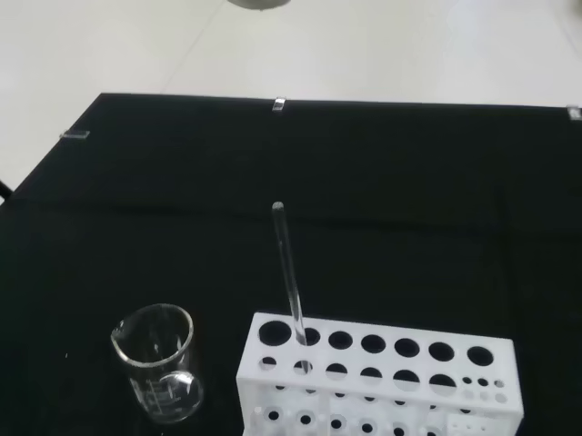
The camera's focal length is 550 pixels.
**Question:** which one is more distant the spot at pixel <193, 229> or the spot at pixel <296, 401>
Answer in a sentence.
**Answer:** That would be the spot at pixel <193, 229>.

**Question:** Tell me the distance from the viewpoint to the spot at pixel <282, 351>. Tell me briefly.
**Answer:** 18.8 inches.

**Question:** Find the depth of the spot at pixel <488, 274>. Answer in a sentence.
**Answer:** It's about 25.8 inches away.

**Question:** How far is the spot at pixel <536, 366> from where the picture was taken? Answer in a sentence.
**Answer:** That's 22.0 inches.

